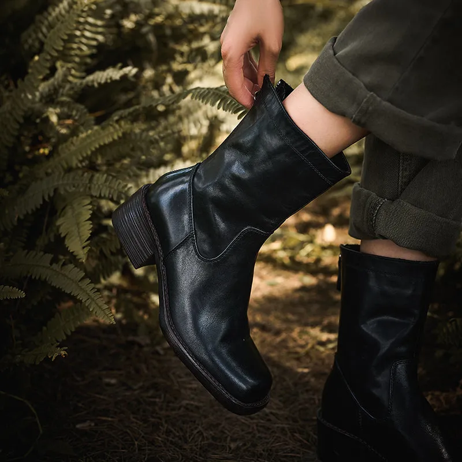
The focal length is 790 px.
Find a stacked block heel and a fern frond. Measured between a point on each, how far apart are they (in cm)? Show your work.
Stacked block heel: at (136, 230), depth: about 88.2 cm
Fern frond: at (195, 94), depth: about 98.4 cm
Difference in the image plane: about 18.0 cm
Depth difference = 98.4 - 88.2 = 10.2 cm
Total distance = sqrt(difference in the image plane^2 + depth difference^2) = sqrt(18.0^2 + 10.2^2) = 20.7 cm
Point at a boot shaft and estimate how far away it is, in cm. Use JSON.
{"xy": [260, 174], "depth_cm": 80.7}
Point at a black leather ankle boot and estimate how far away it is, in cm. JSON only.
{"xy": [223, 242], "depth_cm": 83.1}
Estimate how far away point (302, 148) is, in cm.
78.8
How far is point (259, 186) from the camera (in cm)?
81.0
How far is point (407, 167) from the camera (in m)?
0.831
